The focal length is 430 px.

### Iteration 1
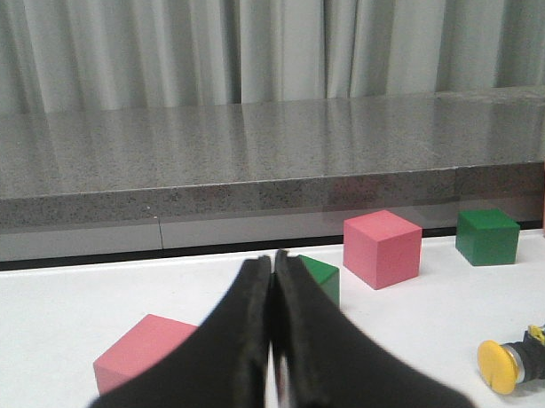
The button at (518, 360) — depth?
It's 33.3 centimeters away.
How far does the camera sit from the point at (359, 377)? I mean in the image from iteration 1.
6.5 centimeters.

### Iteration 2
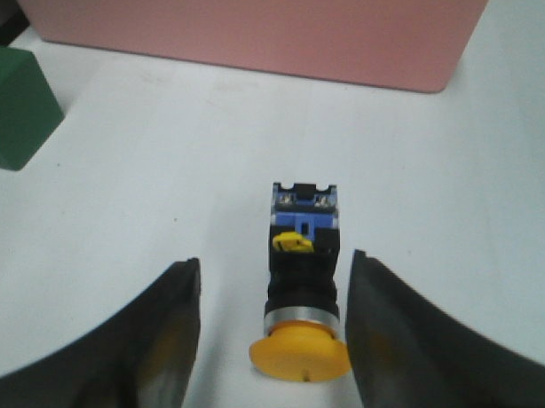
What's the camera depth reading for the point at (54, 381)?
Its depth is about 6.6 centimeters.
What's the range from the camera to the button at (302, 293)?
The camera is 16.1 centimeters from the button at (302, 293).
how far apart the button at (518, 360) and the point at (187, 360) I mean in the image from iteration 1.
Around 34.2 centimeters.
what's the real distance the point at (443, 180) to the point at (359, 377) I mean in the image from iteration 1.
My estimate is 52.1 centimeters.
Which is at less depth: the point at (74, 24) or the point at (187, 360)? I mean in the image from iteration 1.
The point at (187, 360) is closer.
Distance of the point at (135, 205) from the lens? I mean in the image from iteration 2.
I'd say 23.6 centimeters.
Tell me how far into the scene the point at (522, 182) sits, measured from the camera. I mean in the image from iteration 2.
The depth is 24.2 centimeters.
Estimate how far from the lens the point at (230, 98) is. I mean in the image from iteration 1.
Around 110.3 centimeters.
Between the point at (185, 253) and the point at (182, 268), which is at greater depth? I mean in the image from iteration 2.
The point at (185, 253) lies farther out.
